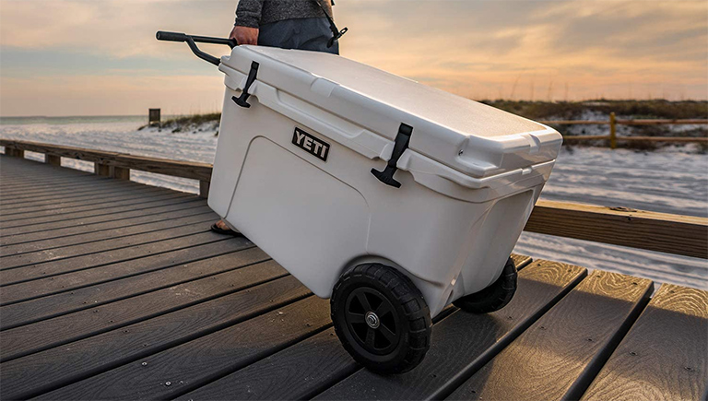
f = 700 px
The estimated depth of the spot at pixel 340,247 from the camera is 1.55 m.
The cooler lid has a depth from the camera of 1.45 m.
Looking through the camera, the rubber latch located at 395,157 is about 1.37 m away.
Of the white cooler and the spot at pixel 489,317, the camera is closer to the white cooler.
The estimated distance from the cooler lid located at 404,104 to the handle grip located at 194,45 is 0.73 m.
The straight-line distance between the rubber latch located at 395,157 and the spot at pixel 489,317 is 0.62 m.
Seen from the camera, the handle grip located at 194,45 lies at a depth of 1.89 m.
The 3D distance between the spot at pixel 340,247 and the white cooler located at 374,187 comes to 0.18 m.
